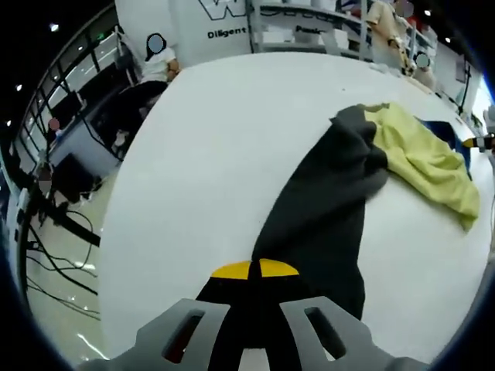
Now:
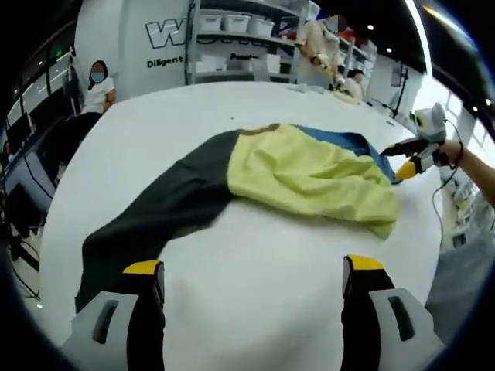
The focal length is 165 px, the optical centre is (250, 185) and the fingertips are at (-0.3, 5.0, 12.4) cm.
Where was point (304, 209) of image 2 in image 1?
[433, 195]
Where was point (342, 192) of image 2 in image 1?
[454, 185]
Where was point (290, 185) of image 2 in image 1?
[419, 169]
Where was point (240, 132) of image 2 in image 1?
[364, 108]
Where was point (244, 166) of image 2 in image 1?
[383, 143]
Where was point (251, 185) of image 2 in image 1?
[403, 165]
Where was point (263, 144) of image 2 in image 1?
[391, 123]
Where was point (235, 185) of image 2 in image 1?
[393, 162]
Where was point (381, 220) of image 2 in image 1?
[471, 215]
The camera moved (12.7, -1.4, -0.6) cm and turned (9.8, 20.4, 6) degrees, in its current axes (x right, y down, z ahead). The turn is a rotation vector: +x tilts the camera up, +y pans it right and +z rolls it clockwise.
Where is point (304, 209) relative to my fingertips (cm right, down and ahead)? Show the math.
Same point in image 1: (433, 195)
Lens distortion: too large to triangulate
Depth by eye ≈ 19.1 cm
Right of the camera ≈ 6.5 cm
Down from the camera ≈ 3.0 cm
From the fingertips = (right, down, depth) − fingertips = (6.5, 3.0, 19.1) − (-0.3, 5.0, 12.4) = (6.8, -2.0, 6.7) cm
Between the fingers? no
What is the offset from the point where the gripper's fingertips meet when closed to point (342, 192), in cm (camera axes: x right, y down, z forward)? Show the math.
Same point in image 1: (454, 185)
Lens distortion: too large to triangulate
Depth by eye ≈ 18.5 cm
Right of the camera ≈ 11.5 cm
Down from the camera ≈ 0.9 cm
From the fingertips = (right, down, depth) − fingertips = (11.5, 0.9, 18.5) − (-0.3, 5.0, 12.4) = (11.8, -4.1, 6.1) cm
Between the fingers? no
